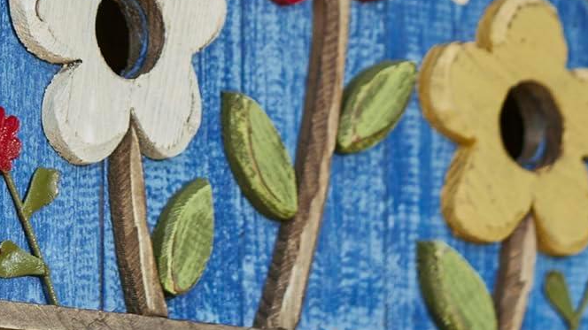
<question>Distance of the birdhouse located at x=225, y=66 from the lens?</question>
<answer>91.5 centimetres</answer>
<question>How wide must the gripper open to fit around the green leaf cutout located at x=259, y=157?</question>
<answer>1.7 centimetres</answer>
<question>How long is the green leaf cutout located at x=259, y=157 at its longest point?</question>
<answer>4.0 centimetres</answer>
